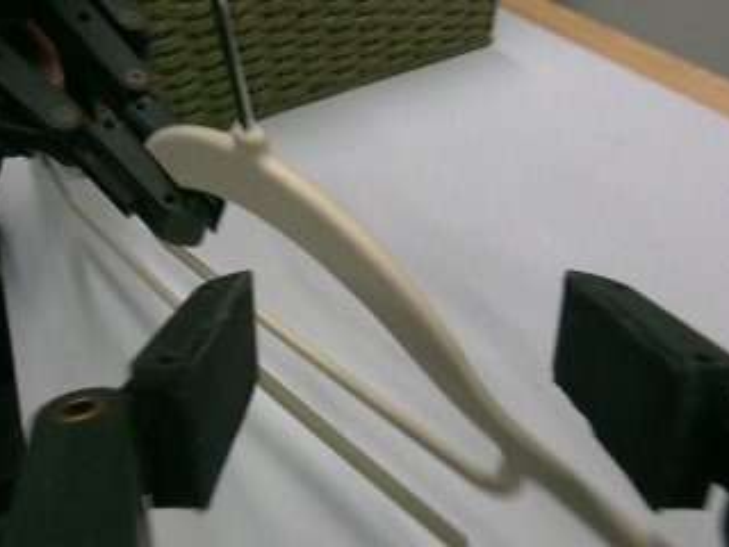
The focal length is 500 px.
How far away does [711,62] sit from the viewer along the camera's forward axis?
1279 millimetres

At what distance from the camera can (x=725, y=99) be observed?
1.398 ft

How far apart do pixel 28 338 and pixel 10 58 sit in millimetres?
172

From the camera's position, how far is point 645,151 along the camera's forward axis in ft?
1.148

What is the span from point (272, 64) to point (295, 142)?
6.0 cm

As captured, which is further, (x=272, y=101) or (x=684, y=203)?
(x=272, y=101)

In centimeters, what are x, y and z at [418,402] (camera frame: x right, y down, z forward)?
(2.5, 6.0, 23.1)

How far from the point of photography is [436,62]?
44.5 cm

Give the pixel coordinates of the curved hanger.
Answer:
(338, 240)

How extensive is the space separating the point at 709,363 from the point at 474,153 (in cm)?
30.5

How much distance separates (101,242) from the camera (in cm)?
30.9

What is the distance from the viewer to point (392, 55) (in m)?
0.416

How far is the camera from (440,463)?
0.695 ft

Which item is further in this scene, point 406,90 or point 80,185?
point 406,90

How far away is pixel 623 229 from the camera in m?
0.301

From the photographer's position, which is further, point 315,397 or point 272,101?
point 272,101

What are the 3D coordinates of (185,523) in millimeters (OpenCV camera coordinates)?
(-73, 101, 200)

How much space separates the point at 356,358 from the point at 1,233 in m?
0.253
